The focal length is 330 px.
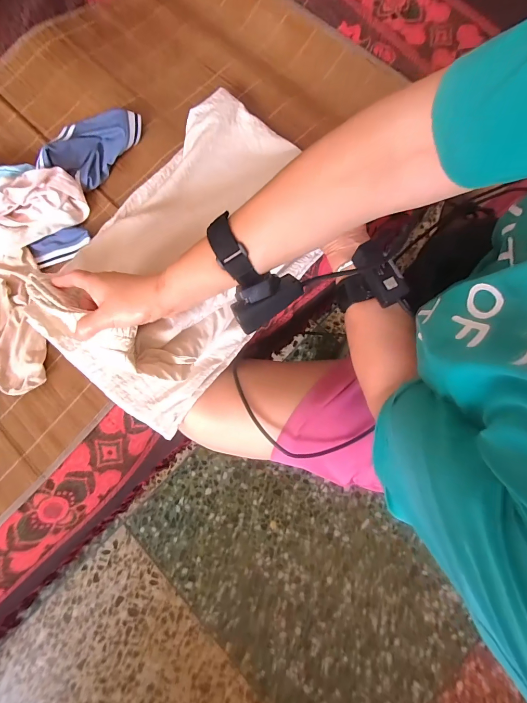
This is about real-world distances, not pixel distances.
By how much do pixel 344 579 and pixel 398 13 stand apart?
1.10 meters

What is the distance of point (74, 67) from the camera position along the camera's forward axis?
495 mm

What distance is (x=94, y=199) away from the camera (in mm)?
471

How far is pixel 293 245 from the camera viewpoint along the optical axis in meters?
0.28

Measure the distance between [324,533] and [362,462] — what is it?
0.45m

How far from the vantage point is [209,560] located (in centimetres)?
79.2

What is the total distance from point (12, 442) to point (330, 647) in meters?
0.79

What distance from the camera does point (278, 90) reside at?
1.730 ft

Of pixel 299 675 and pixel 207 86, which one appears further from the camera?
pixel 299 675

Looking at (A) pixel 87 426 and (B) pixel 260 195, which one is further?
(A) pixel 87 426

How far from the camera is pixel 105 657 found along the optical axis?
74.0cm

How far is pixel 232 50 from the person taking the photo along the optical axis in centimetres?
54.3

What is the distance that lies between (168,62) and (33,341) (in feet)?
1.73

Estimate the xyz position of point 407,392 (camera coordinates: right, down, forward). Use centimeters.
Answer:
(12.7, 3.4, 32.8)

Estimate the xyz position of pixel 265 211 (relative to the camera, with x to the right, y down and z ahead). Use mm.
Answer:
(-1, -116, 263)

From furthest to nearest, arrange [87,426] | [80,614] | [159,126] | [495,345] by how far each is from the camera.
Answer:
1. [80,614]
2. [159,126]
3. [87,426]
4. [495,345]

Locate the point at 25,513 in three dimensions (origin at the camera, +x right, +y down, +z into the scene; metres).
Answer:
(-0.303, 0.201, 0.399)

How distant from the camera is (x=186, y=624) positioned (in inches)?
30.28

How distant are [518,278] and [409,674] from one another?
0.92 m

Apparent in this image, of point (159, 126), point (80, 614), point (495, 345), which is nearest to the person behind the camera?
point (495, 345)

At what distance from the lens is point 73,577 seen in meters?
0.76

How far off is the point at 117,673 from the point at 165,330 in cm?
83.2

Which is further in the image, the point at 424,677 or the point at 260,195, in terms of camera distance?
the point at 424,677
